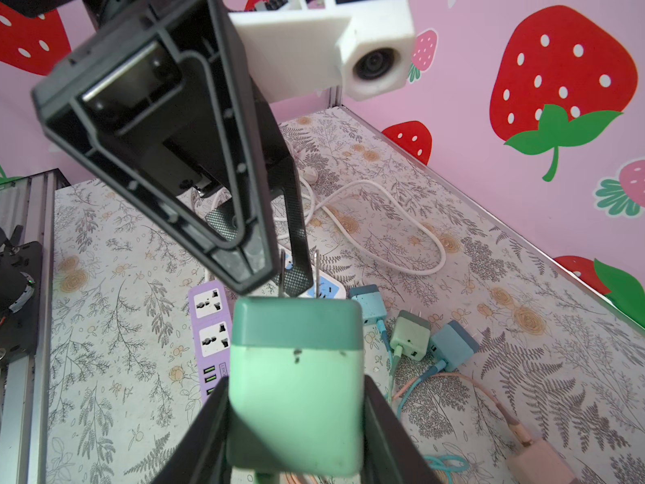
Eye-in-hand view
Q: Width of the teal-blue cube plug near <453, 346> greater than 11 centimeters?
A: No
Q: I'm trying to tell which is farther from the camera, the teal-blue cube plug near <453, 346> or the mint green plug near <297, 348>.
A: The teal-blue cube plug, I'd say.
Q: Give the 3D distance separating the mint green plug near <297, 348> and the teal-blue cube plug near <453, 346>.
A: Close to 34 centimeters.
